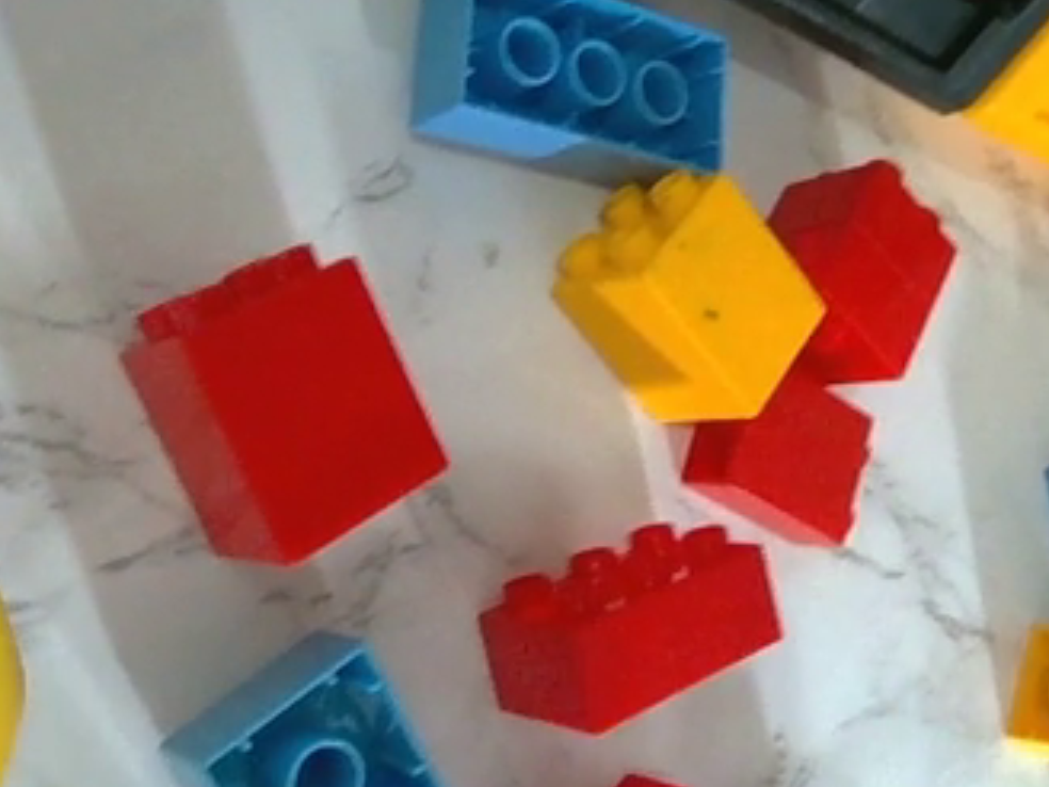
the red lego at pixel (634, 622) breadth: 3 cm
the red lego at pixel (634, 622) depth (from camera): 22 cm
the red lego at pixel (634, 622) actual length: 6 cm
